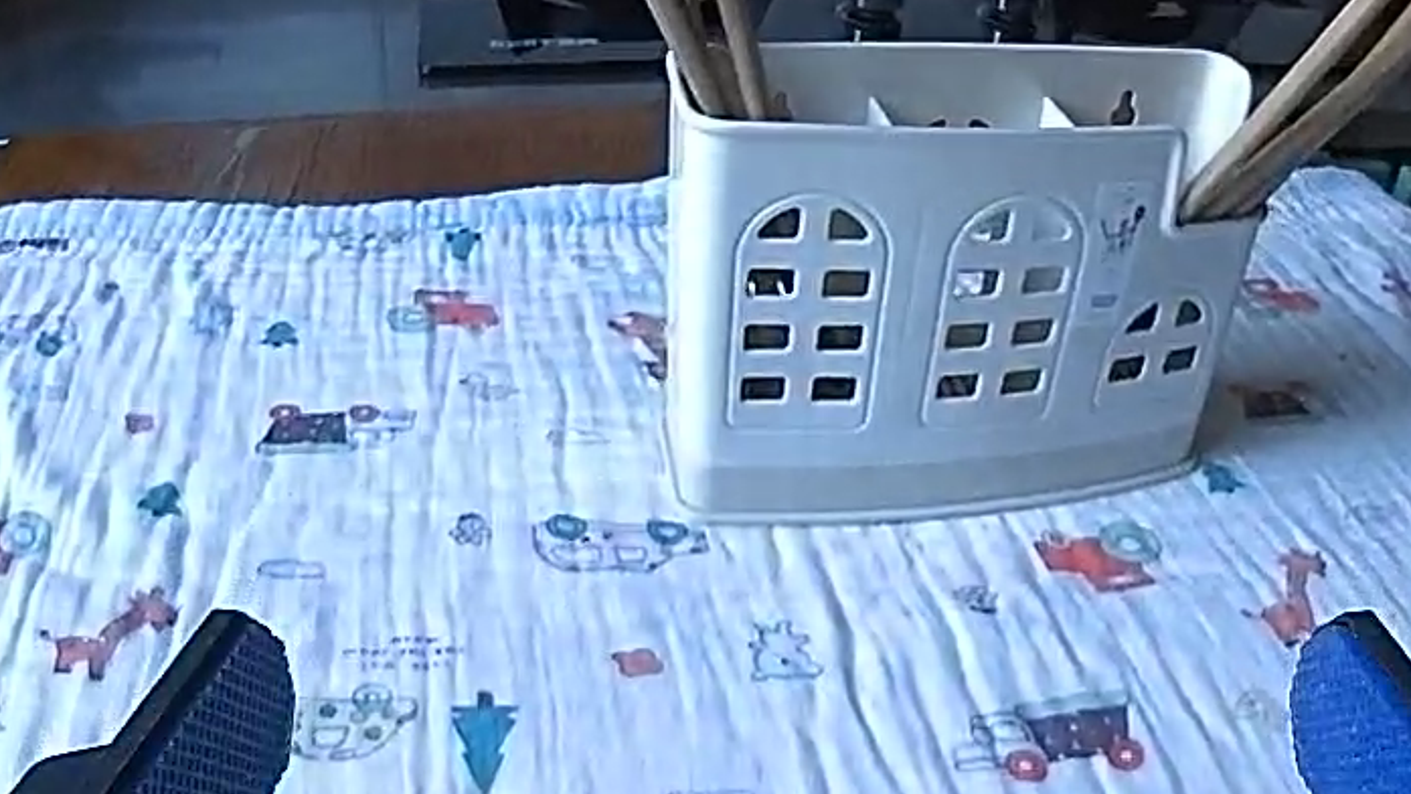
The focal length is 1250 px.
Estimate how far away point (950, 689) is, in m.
0.348
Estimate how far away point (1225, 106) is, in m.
0.417
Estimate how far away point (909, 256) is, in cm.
36.5
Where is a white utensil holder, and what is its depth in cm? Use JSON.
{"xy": [942, 292], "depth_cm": 37.3}
